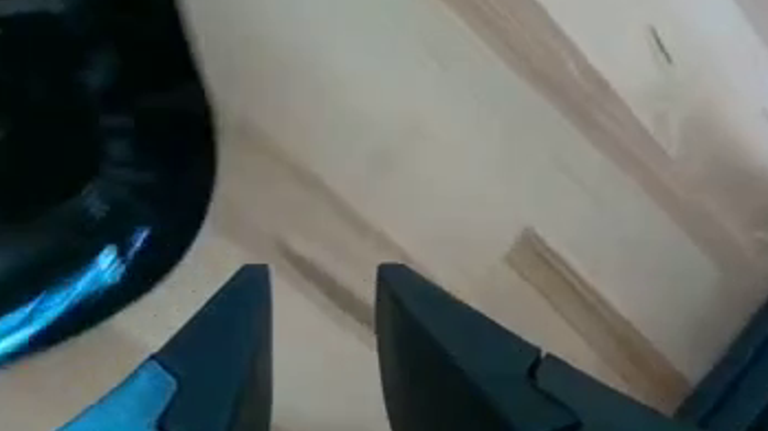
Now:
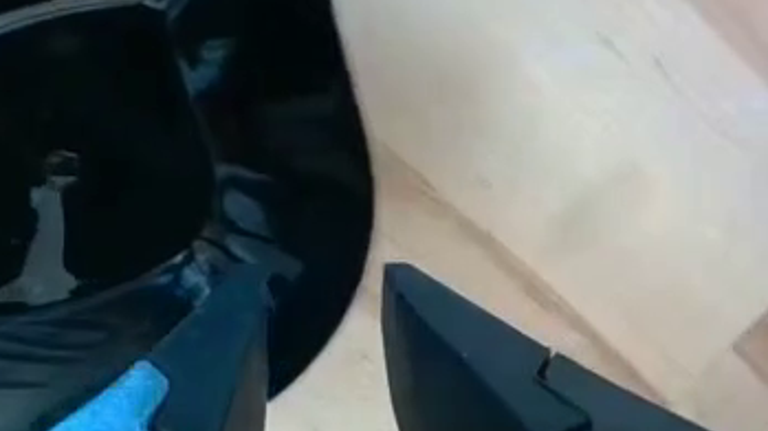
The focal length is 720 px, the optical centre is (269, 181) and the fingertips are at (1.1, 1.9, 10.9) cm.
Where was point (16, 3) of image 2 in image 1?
out of view
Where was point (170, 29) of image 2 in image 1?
[66, 27]
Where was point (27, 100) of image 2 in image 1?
out of view
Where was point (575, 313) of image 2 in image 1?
[384, 234]
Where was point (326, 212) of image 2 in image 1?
[179, 144]
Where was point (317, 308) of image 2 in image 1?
[178, 230]
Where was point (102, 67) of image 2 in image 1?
[15, 48]
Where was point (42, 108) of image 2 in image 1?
out of view
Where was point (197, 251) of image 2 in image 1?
[91, 189]
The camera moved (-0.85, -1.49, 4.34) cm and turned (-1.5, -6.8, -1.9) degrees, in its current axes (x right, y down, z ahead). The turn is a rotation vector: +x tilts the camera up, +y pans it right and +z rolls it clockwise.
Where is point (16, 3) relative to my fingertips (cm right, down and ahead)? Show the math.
Match in image 1: out of view, so can't triangulate
Estimated depth ~ 9.9 cm
Right of the camera = (x - centre x) * depth / focal length = (16 - 269) * 9.9 / 720 = -3.5 cm
Down from the camera = (y - centre y) * depth / focal length = (3 - 181) * 9.9 / 720 = -2.4 cm
From the fingertips = (right, down, depth) - fingertips = (-3.5, -2.4, 9.9) - (1.1, 1.9, 10.9) = (-4.6, -4.3, -1.0) cm
If I closed now, would that point be between the fingertips? no
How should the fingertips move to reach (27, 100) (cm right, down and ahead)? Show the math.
Match in image 1: out of view, so can't triangulate
Estimated depth ~ 10.6 cm
Right of the camera = (x - centre x) * depth / focal length = (27 - 269) * 10.6 / 720 = -3.6 cm
Down from the camera = (y - centre y) * depth / focal length = (100 - 181) * 10.6 / 720 = -1.2 cm
From the fingertips = (right, down, depth) - fingertips = (-3.6, -1.2, 10.6) - (1.1, 1.9, 10.9) = (-4.7, -3.1, -0.3) cm
If I closed now, would that point be between the fingertips? no
